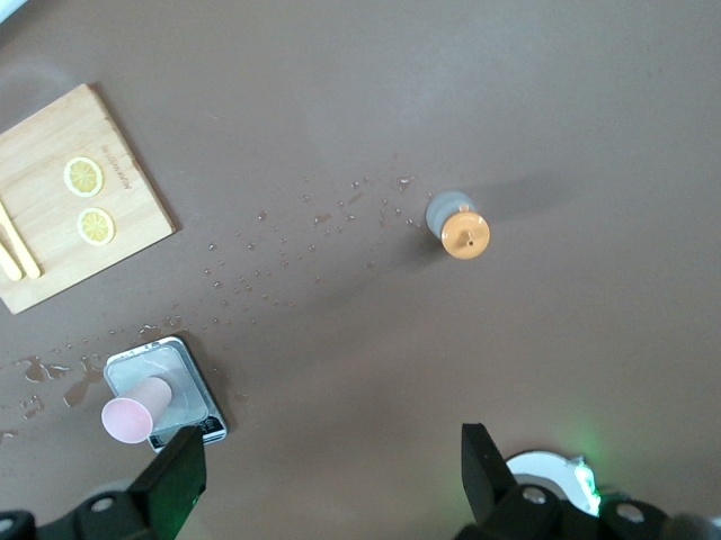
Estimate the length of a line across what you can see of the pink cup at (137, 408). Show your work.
Real size ≈ 6.6 cm
Edge pixels: (127, 391), (151, 429)
Apparent size = √((151 − 127)² + (429 − 391)²) = 45 px
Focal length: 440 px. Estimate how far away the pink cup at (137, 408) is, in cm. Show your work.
Depth = focal length × real size ÷ apparent size = 440 × 6.6 ÷ 45 = 64.5 cm
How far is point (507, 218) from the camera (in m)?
0.630
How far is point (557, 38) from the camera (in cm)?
56.0
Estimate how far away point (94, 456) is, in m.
0.815
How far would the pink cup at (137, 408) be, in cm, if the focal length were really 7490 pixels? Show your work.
Depth = focal length × real size ÷ apparent size = 7490 × 6.6 ÷ 45 = 1098.5 cm
